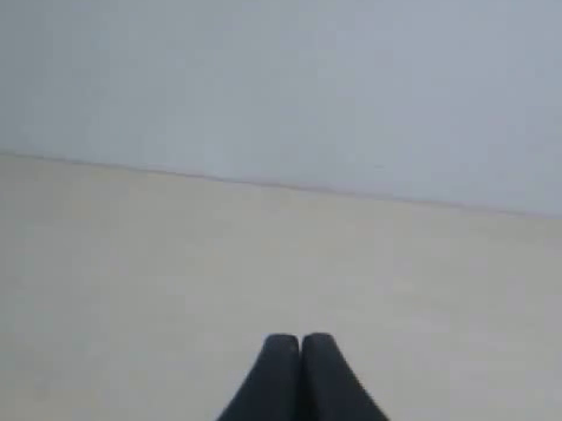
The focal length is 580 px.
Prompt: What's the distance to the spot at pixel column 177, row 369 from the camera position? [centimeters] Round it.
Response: 49 cm

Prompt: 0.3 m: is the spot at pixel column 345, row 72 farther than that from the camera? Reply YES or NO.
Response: YES

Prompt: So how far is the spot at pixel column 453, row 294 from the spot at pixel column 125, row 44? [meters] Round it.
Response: 0.40 m

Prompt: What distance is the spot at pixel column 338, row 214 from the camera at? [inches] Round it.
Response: 24 in

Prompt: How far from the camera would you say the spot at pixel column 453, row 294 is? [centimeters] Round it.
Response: 52 cm

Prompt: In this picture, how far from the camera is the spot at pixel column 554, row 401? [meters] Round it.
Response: 0.44 m

